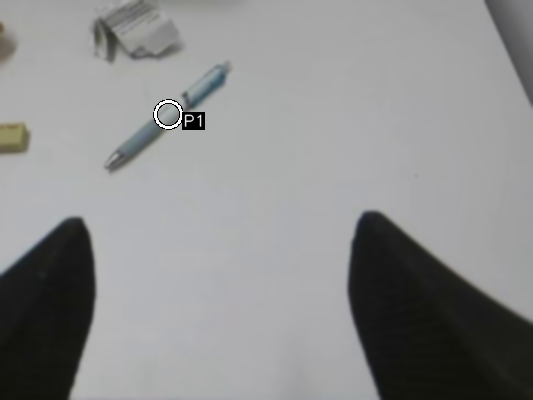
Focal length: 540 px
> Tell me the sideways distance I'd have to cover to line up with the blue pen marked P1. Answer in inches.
1.6 to the left
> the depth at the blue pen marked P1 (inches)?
16.7
